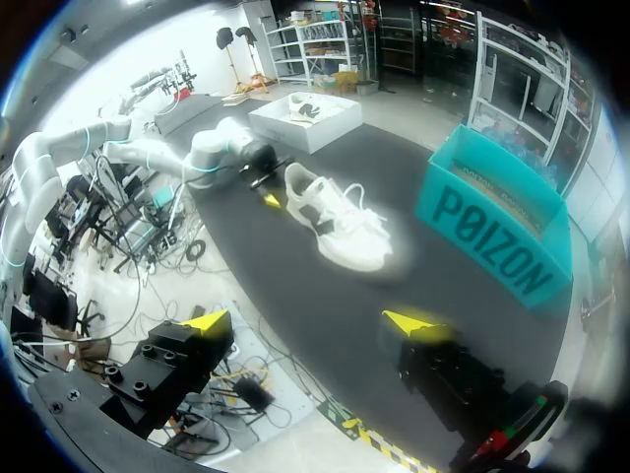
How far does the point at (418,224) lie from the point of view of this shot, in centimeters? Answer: Around 43.4cm.
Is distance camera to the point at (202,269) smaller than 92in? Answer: Yes.
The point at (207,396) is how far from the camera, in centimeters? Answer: Around 76.1cm.
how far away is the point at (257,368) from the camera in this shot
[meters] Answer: Around 0.880m.
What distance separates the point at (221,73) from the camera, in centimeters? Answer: Around 322.9cm.
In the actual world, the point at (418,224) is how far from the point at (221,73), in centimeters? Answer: Around 507.5cm.
